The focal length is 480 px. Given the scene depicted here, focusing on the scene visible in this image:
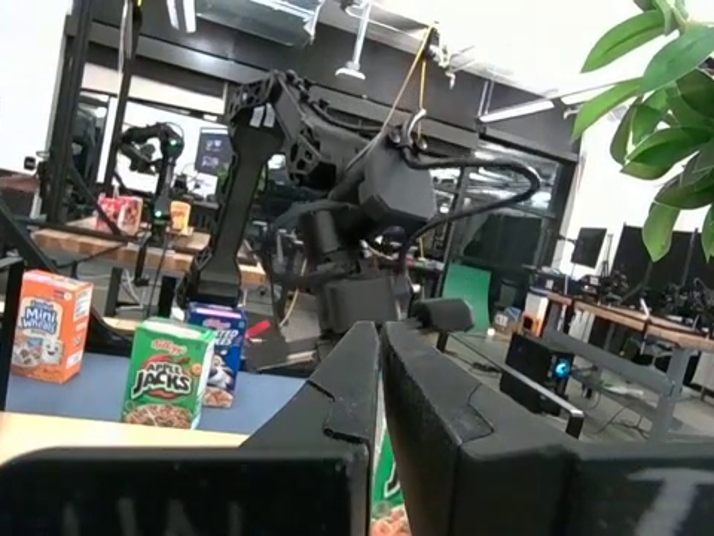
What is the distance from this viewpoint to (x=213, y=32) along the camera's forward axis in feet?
14.715

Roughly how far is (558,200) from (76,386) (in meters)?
5.504

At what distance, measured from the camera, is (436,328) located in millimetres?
384

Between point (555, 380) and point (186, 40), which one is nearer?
point (555, 380)

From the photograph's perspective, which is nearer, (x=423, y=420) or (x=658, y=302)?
(x=423, y=420)

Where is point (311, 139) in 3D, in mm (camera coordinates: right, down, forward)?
(-39, -109, 412)

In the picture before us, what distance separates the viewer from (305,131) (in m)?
0.421

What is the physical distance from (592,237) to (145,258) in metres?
3.507

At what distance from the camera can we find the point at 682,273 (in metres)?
3.601

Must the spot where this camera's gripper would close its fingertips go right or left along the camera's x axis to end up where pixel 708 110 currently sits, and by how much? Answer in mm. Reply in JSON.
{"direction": "right", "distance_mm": 135}

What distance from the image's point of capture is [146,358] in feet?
1.570

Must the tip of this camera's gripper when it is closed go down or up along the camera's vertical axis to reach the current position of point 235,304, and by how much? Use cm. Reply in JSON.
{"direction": "down", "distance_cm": 3.7}

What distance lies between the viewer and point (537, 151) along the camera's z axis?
5.236 meters

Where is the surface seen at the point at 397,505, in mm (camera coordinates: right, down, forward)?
(27, 156, 319)

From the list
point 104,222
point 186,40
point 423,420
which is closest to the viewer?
point 423,420

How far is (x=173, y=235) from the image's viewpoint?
179.2cm

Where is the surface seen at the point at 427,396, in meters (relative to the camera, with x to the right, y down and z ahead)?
(0.010, 0.019, 0.072)

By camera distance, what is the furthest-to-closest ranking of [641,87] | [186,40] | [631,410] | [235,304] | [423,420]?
[186,40], [631,410], [235,304], [641,87], [423,420]

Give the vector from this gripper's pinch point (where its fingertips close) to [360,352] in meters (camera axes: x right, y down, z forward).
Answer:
(-0.007, -0.003, -0.021)

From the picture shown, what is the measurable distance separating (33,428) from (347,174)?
33.0cm

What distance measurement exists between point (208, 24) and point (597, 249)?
3.936 meters

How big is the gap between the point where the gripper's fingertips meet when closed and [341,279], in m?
0.268

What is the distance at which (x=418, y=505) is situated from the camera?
0.077 metres

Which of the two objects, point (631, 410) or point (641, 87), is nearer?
point (641, 87)

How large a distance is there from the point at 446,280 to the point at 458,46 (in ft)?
8.006

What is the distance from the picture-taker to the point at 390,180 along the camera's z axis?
1.138ft

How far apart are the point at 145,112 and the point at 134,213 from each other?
2.935m
